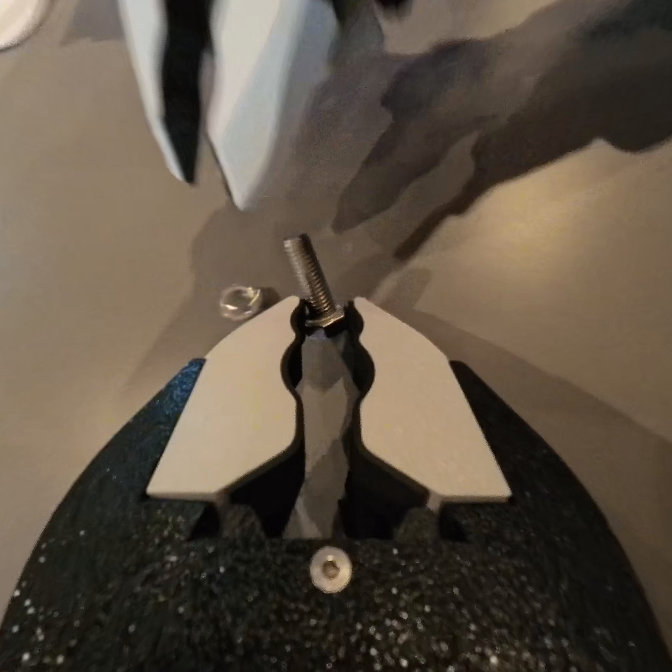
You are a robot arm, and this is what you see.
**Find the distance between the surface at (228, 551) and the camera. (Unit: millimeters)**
52 millimetres

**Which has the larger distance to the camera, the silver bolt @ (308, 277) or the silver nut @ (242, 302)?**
The silver nut

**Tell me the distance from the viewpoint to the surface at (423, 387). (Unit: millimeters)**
88 millimetres

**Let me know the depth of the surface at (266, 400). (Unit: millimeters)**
82 millimetres

